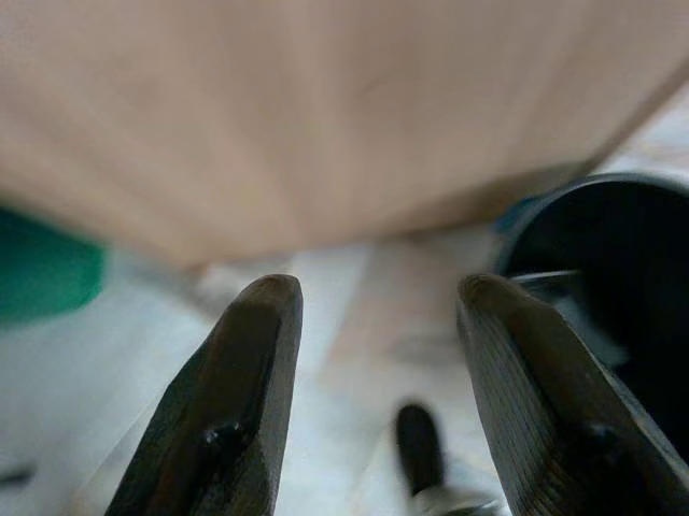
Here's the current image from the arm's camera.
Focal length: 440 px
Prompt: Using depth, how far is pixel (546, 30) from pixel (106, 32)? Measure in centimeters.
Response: around 24.6 cm

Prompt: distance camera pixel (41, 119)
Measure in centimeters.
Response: around 27.1 cm

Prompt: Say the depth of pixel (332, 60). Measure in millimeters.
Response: around 260 mm

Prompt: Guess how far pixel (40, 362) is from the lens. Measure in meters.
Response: around 0.805 m

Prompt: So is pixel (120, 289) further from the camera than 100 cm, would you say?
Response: no

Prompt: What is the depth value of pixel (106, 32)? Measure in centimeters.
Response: around 21.3 cm

